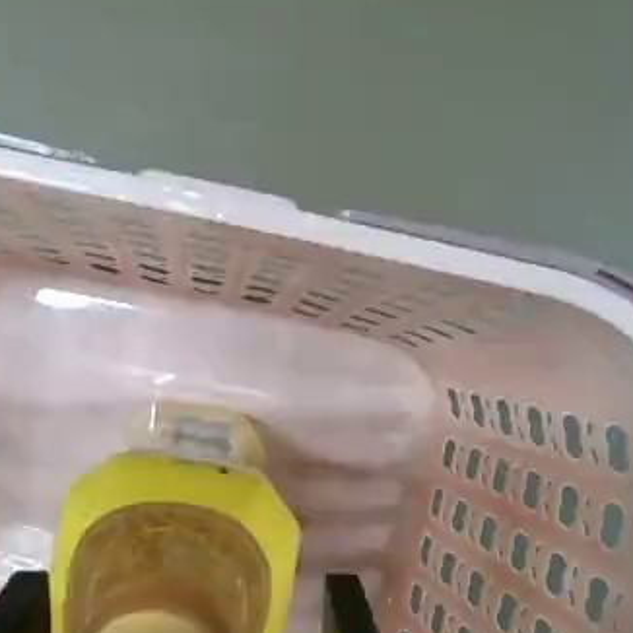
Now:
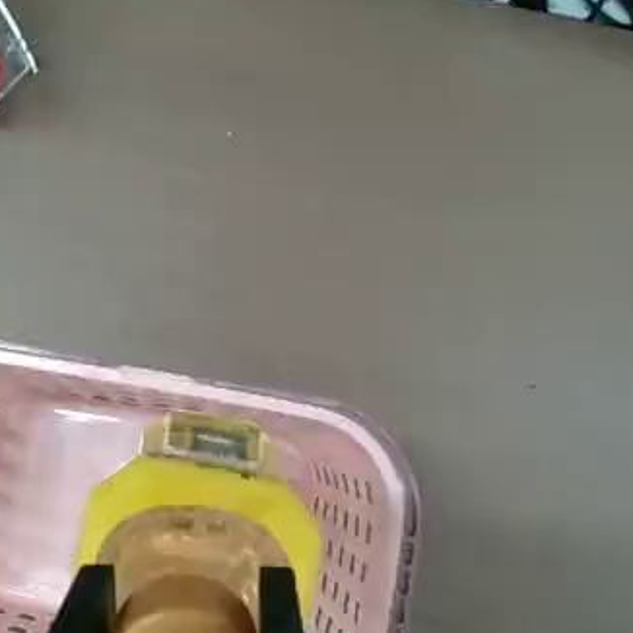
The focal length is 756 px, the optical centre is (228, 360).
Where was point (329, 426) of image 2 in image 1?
[566, 310]
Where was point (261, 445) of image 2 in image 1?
moved
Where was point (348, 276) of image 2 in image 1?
[508, 91]
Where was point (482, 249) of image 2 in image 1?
out of view
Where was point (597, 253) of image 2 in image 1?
out of view
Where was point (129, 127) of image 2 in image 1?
out of view
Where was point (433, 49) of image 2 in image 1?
out of view
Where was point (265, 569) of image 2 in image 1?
on the gripper
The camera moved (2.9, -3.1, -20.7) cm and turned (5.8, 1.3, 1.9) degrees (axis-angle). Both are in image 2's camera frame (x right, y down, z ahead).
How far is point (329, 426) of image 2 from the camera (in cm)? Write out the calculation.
In image 1: (566, 310)
Lens distortion: small
Corrected for the turn = (566, 310) rotated by (-5.8, -1.3, -1.9) degrees = (544, 376)
Disparity in x = 544 − 329 = 215 px
Pixels from centre = 544 − 228 = 316 px
Depth = (focal length × move right − pixels from centre × move ahead) ÷ disparity = (756 × 2.9 − 316 × (-20.7)) ÷ 215 = (2192.4 − (-6541.2)) ÷ 215 = 8733.6 ÷ 215 = 40.6 cm
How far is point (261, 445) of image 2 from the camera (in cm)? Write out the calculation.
In image 1: it moved, so can't triangulate
Depth by eye ≈ 22.5 cm
